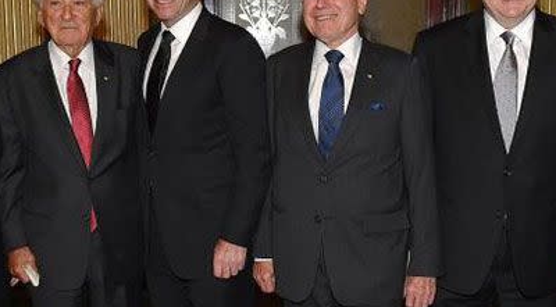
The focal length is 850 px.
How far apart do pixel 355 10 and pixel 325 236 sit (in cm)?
69

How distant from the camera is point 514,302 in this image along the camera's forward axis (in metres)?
2.53

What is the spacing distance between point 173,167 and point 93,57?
448mm

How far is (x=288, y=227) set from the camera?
2581 millimetres

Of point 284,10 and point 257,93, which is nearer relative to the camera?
point 257,93

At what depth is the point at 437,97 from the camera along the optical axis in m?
2.59

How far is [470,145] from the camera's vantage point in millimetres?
2512

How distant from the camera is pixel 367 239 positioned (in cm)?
253

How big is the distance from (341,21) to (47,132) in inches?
38.4

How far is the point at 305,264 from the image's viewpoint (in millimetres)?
2551

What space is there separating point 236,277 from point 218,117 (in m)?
0.53

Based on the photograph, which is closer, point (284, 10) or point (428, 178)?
point (428, 178)

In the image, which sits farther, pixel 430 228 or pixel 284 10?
pixel 284 10

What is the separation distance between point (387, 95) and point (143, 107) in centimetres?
82

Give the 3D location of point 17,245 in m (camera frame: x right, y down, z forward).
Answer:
(-0.82, 0.29, 2.75)

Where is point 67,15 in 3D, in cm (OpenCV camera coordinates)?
(-66, -43, 268)

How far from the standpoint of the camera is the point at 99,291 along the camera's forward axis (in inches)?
109

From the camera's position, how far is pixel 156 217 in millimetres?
2772

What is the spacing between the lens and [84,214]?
2.69 m

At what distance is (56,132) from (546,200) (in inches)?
59.6

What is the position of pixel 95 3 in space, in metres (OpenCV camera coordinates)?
(-0.59, -0.49, 2.77)
